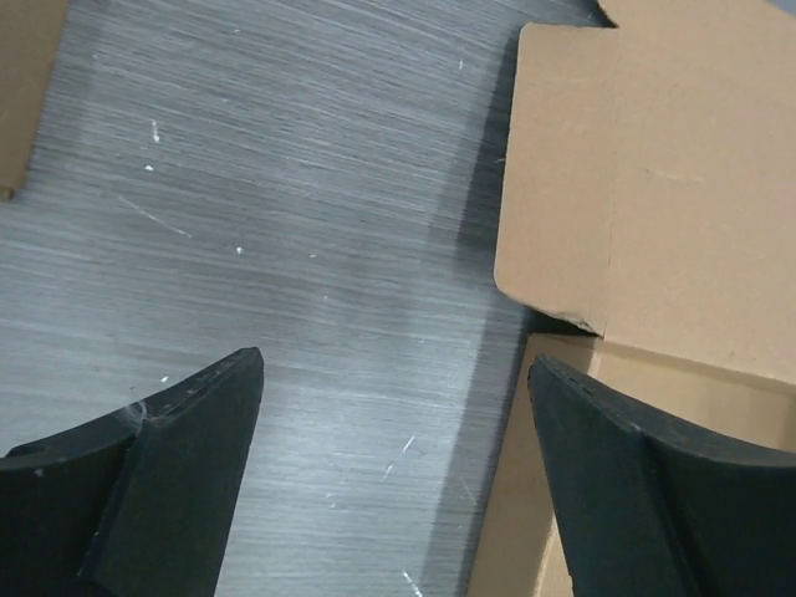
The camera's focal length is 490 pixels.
From the lens, the box located at x=648, y=233 is about 25 cm away.
The cardboard located at x=31, y=24 sits 21 cm from the gripper's fingertips.
With respect to the fingers, the box located at x=648, y=233 is located on the right.
